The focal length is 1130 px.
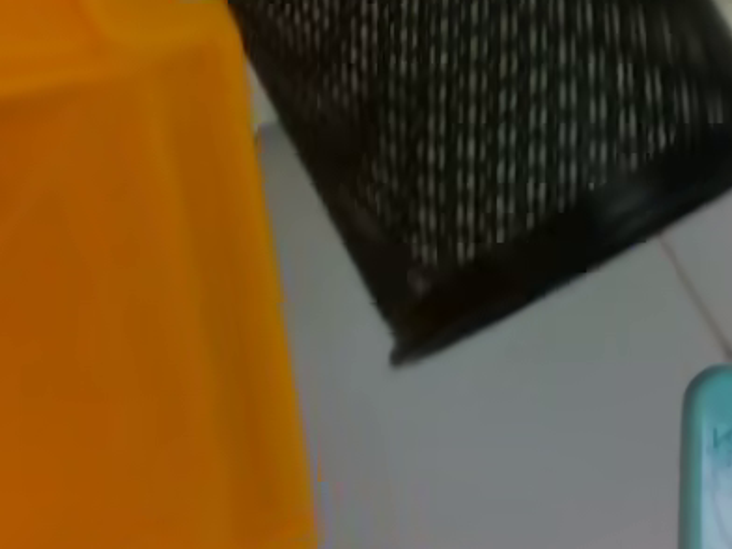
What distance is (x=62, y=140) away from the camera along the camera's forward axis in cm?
14.5

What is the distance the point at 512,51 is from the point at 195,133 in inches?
2.38

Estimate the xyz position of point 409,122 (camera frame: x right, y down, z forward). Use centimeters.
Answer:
(0.7, -2.5, 18.2)

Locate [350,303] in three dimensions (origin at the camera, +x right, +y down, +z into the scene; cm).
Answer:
(-0.6, 1.0, 41.0)

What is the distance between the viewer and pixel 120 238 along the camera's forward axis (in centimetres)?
14.9

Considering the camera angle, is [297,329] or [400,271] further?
[297,329]

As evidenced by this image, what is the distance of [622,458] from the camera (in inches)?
17.40

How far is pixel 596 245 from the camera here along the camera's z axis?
0.548ft

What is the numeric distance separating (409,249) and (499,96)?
0.029 meters

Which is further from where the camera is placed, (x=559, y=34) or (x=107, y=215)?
(x=559, y=34)

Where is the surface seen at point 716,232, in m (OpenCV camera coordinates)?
(0.160, -0.019, 0.509)

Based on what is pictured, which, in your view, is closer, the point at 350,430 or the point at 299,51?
the point at 299,51

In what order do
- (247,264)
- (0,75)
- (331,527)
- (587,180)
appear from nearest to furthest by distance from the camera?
(0,75)
(247,264)
(587,180)
(331,527)

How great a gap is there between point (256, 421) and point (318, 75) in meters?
0.065

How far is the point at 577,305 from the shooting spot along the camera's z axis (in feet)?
1.503

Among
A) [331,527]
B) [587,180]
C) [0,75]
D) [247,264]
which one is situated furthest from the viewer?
[331,527]

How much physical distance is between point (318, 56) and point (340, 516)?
0.738ft

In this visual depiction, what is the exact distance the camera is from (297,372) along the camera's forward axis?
1.283ft

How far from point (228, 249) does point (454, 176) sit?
0.160ft

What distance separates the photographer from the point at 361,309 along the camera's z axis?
1.349 feet

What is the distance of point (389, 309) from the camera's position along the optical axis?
0.193 metres

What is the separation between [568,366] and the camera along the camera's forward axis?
1.460ft

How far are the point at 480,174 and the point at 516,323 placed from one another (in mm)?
270
